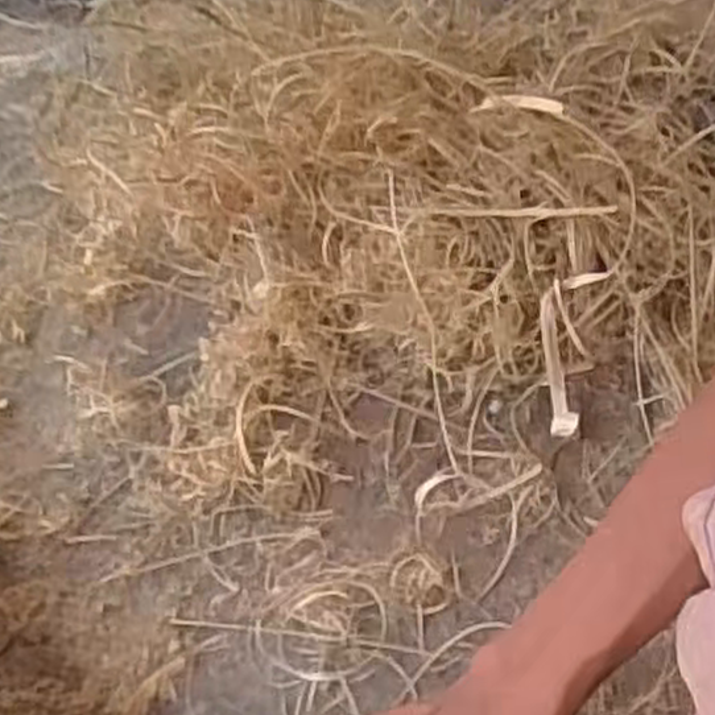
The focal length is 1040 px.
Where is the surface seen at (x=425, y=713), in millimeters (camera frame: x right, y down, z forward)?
(33, 164, 485)

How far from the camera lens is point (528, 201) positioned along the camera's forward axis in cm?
79.6

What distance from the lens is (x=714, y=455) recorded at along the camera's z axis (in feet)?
1.406

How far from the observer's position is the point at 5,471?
0.808 m

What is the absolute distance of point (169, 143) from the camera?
92.3 centimetres

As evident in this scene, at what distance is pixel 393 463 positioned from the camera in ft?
2.459

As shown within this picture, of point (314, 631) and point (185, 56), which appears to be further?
point (185, 56)

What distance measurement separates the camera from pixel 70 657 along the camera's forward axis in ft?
2.254

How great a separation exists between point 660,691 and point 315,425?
29.3cm

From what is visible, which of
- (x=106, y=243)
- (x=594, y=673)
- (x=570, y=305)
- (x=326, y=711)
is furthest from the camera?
(x=106, y=243)

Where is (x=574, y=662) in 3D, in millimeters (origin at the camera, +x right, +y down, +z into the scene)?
(97, 136, 455)

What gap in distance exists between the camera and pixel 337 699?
63.4 centimetres

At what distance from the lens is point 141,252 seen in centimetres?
88.4

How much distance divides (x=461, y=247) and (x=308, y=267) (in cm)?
12.3

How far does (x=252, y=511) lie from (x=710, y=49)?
497mm

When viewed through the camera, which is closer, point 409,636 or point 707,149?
point 409,636

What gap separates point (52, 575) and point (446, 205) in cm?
38.8

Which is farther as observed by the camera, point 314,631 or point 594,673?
point 314,631

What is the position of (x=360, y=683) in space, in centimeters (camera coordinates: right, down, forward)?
(0.4, 19.7, 64.0)

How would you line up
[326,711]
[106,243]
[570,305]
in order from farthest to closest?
[106,243], [570,305], [326,711]

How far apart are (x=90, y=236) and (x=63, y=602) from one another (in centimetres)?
32.8

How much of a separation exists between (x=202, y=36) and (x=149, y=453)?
1.265ft

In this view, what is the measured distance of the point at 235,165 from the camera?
868mm
